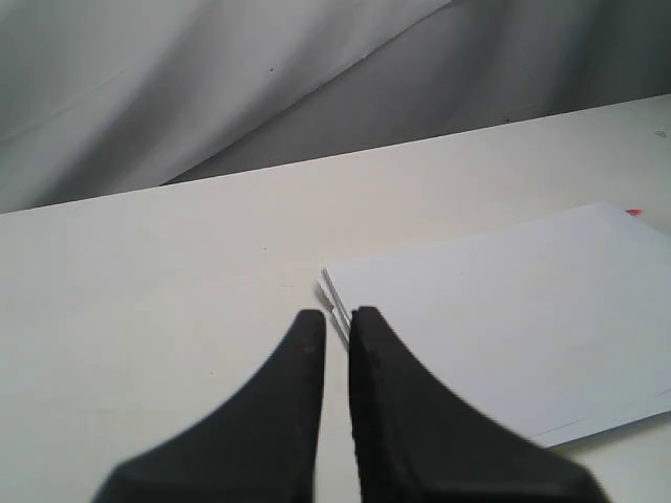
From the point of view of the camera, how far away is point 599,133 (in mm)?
747

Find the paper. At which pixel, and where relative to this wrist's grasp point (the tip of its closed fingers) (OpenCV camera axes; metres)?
(503, 315), offset (0.133, 0.038, 0.292)

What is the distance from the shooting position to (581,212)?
54.0 cm

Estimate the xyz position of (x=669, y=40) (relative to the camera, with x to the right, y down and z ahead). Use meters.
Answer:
(0.746, -0.417, 1.156)

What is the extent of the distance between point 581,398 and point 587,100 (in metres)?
1.031

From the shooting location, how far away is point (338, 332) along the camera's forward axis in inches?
16.29

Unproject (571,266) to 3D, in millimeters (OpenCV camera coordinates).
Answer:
(210, 34, 459)

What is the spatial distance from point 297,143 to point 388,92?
0.202 meters

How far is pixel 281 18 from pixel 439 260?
1.836 ft

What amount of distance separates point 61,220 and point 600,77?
1.119 m

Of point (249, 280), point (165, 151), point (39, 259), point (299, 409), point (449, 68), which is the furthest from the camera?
point (449, 68)

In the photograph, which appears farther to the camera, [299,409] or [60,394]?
[60,394]

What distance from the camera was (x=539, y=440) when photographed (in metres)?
0.317

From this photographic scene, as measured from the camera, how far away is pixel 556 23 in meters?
1.049

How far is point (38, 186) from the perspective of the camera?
2.829 ft

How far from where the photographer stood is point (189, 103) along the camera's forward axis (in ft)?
2.866

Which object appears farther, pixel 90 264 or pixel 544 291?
pixel 90 264

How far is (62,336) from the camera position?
0.432 meters
